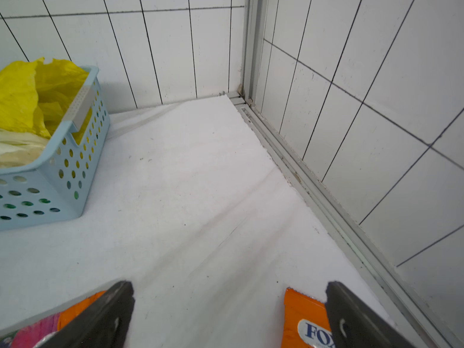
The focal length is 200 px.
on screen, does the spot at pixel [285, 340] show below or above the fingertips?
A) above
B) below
B)

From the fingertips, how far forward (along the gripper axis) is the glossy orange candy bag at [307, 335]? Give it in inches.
0.9 in

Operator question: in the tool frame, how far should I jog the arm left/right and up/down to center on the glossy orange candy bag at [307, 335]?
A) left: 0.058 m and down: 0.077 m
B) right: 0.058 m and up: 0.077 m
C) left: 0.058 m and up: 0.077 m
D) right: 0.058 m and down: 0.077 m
D)

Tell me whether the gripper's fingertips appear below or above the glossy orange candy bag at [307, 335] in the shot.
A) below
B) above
B)

